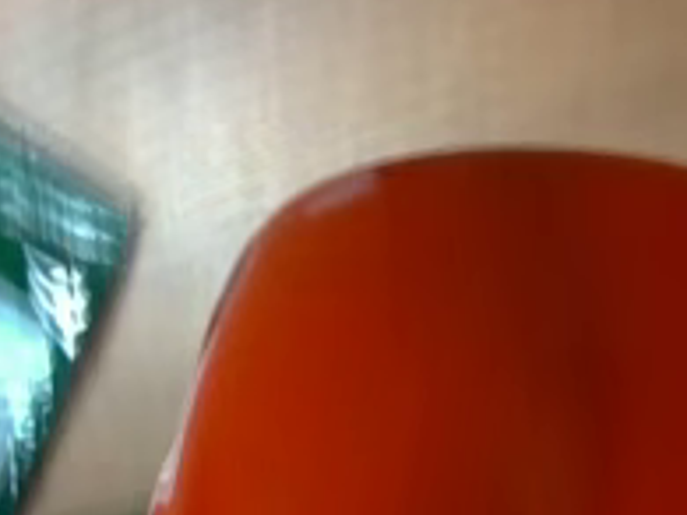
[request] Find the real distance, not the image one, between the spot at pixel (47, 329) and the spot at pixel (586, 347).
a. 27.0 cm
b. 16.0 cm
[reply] a
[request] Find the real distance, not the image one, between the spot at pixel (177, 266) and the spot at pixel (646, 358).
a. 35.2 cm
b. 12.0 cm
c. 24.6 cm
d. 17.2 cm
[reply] c
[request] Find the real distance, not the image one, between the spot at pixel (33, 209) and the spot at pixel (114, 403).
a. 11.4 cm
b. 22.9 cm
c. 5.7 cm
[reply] c
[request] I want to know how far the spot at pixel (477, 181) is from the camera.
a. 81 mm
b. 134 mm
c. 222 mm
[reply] a
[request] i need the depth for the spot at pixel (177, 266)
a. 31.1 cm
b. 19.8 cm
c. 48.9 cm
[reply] a
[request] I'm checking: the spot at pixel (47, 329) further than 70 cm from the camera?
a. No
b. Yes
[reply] a
